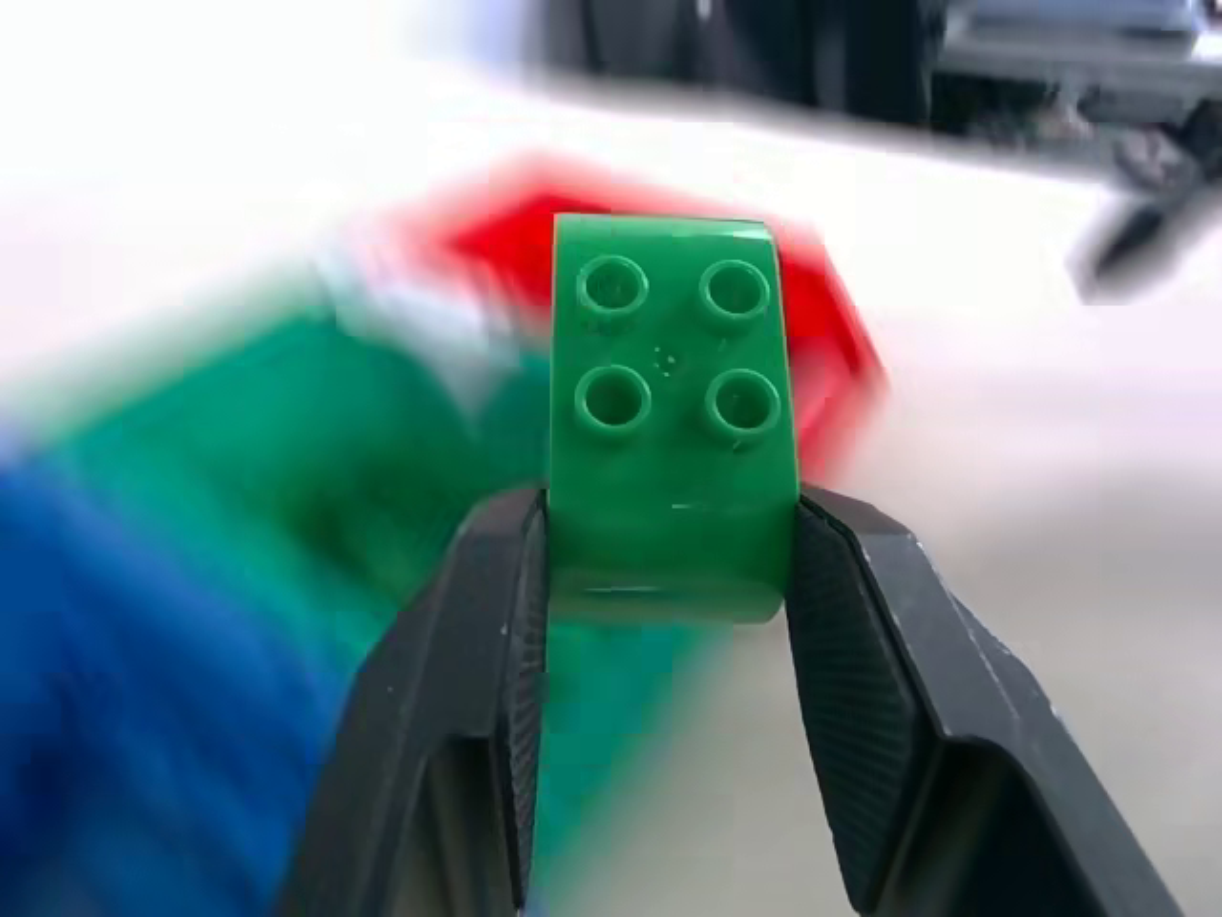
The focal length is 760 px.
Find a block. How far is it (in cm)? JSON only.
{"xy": [673, 476], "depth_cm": 9.0}
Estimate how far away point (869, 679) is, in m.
0.065
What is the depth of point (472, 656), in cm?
6.2
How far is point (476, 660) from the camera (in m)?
0.062
